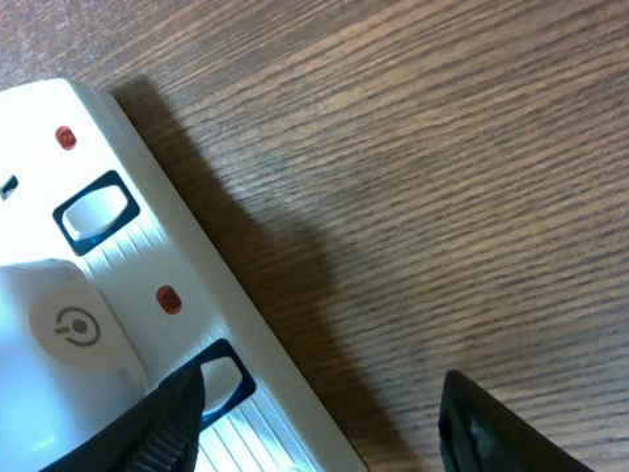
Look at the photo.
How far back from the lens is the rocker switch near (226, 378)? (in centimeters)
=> The distance from the camera to the rocker switch near (226, 378) is 10.5 cm.
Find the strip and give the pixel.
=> (104, 144)
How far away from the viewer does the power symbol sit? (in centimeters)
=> The camera is separated from the power symbol by 9.5 cm.
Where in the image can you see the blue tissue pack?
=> There isn't a blue tissue pack in this view.
